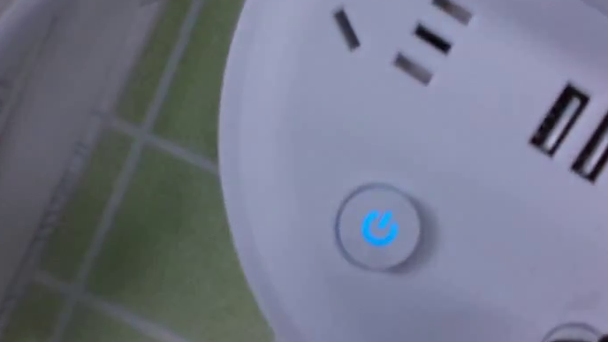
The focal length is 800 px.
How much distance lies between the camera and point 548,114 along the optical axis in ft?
0.478

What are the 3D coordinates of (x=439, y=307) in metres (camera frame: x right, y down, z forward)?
(0.025, 0.025, 0.146)

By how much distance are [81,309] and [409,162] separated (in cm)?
8.7

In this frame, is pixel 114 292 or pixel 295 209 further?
pixel 114 292

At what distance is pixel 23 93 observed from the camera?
175 millimetres

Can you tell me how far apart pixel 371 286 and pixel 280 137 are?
3.3cm

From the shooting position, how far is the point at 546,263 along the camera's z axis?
14.5 cm

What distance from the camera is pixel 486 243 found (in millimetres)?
146

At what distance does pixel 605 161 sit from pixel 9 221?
0.126 metres

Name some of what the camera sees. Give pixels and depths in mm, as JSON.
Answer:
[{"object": "blue-lit button", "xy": [378, 227], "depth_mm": 146}, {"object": "green coffee tablecloth", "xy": [146, 285], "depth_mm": 184}, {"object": "table lamp", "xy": [482, 151], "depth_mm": 147}]

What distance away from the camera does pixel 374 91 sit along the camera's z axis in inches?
5.86

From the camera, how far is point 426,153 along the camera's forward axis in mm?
147

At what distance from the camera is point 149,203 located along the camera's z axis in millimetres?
185

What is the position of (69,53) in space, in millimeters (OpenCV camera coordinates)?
(-52, -26, 179)

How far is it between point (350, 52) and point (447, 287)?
47mm

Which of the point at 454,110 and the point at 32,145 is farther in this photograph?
the point at 32,145

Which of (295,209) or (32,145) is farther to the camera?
(32,145)

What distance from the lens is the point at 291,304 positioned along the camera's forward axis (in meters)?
0.151
